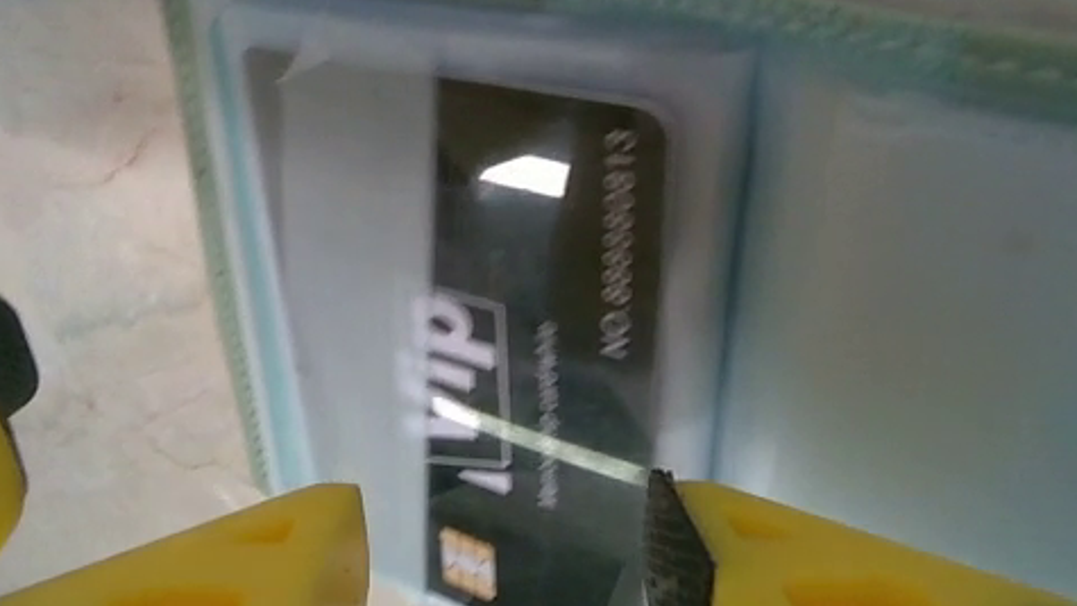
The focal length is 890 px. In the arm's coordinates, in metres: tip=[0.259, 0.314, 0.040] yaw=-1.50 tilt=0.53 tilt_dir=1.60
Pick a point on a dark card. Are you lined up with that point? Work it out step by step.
Dark card: at (563, 303)
Where the gripper would land: (581, 431)
Offset right in the picture ≈ -0.002 m
Offset up in the picture ≈ 0.017 m
Picture right, in the arm's axes = (cos(yaw), sin(yaw)) = (cos(-1.50), sin(-1.50)) = (0.071, -0.997)
Picture up, in the arm's axes = (-sin(yaw), cos(yaw)) = (0.997, 0.071)
Move = offset right * picture right + offset up * picture up = -0.002 * (0.071, -0.997) + 0.017 * (0.997, 0.071) = (0.017, 0.003) m
New position = tip + move = (0.259, 0.314) + (0.017, 0.003) = (0.276, 0.317) m
Length of the move = sqrt(0.017^2 + 0.003^2) = 0.017 m
Lined up (within 0.02 m)? 0.017 < 0.02, so yes
